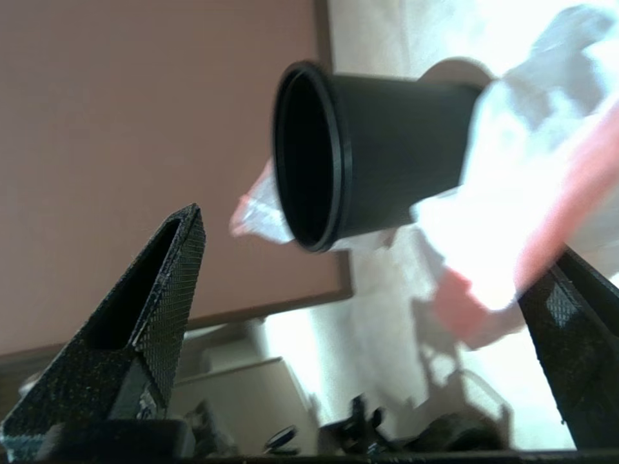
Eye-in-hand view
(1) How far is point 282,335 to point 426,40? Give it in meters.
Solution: 1.196 meters
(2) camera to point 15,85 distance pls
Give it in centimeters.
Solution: 80.0 centimeters
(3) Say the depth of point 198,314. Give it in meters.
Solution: 0.962 meters
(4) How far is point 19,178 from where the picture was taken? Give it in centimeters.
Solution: 81.0 centimeters
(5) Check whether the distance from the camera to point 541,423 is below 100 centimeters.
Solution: yes
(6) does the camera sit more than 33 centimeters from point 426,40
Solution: yes
